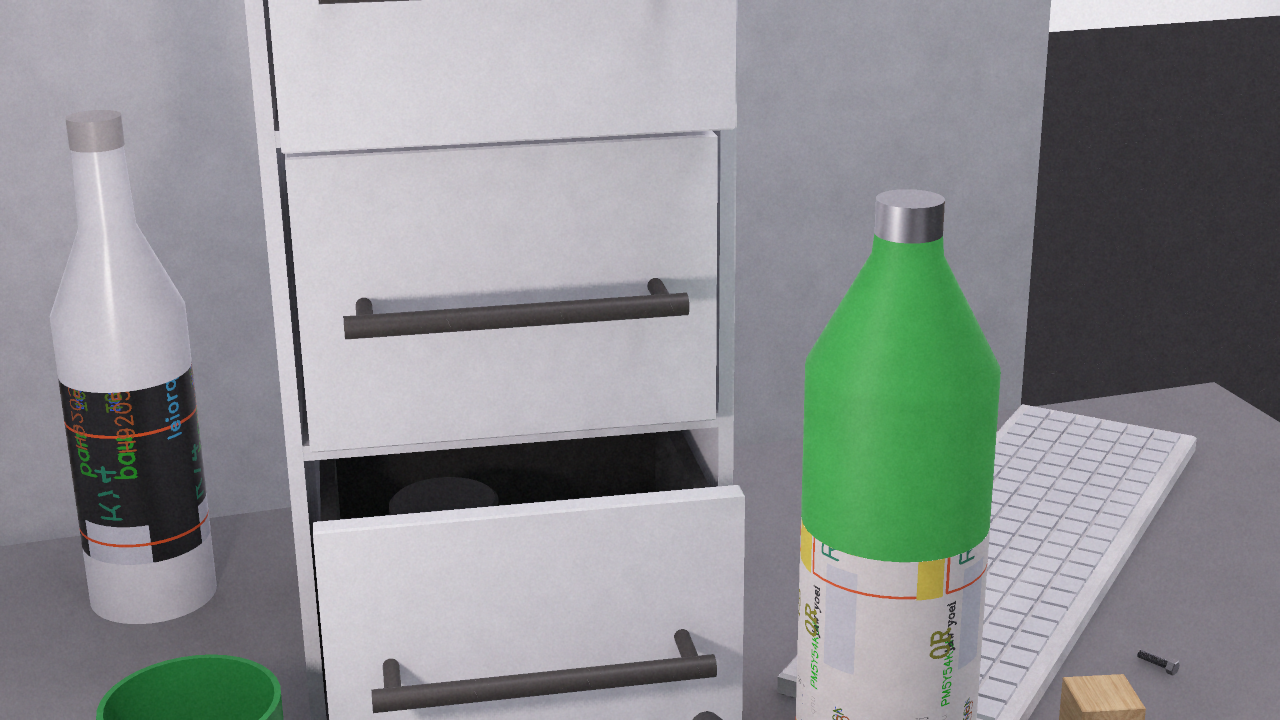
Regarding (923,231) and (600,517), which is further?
(600,517)

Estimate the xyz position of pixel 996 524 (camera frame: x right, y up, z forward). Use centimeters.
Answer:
(22.9, -10.6, 111.5)

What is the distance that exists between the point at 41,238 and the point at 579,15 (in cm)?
77.2

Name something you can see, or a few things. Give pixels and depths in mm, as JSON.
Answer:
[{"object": "bolt", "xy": [1161, 662], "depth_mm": 980}]

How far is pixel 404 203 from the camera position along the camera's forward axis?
0.82m

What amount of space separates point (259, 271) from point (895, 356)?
0.82 meters

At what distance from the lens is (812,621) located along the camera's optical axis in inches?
32.13

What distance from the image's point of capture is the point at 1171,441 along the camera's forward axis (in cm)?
123.3

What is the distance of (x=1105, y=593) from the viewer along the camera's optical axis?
1.06 m

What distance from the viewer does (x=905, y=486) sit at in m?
0.76

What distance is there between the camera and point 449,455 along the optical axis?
998 mm

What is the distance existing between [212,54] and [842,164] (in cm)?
56.1

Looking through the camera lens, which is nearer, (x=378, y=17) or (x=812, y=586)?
(x=378, y=17)

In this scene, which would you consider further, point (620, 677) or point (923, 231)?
point (620, 677)

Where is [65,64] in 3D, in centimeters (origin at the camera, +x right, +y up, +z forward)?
(-44.6, 22.9, 134.9)

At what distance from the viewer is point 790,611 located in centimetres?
104.7

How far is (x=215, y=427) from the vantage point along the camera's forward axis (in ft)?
4.88

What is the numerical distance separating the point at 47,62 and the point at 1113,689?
924 millimetres
